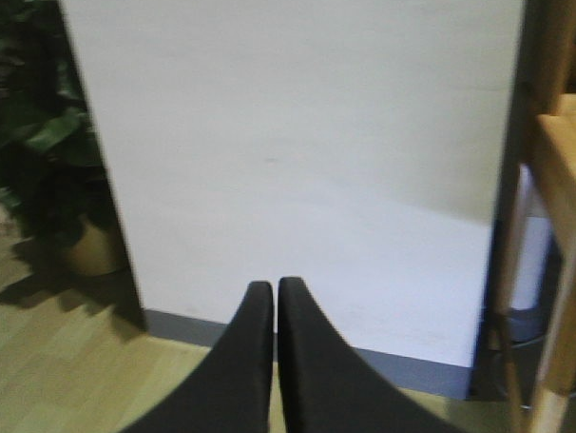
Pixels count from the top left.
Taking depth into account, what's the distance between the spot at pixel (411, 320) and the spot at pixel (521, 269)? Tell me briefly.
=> Around 33.1 cm, point to point.
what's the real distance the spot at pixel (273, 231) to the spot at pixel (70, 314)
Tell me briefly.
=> ~87.6 cm
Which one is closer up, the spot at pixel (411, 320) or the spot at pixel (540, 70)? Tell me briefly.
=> The nearer one is the spot at pixel (540, 70).
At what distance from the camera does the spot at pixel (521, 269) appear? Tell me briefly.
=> It's 123.1 cm away.
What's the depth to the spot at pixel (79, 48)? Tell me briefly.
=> Roughly 102.7 cm.
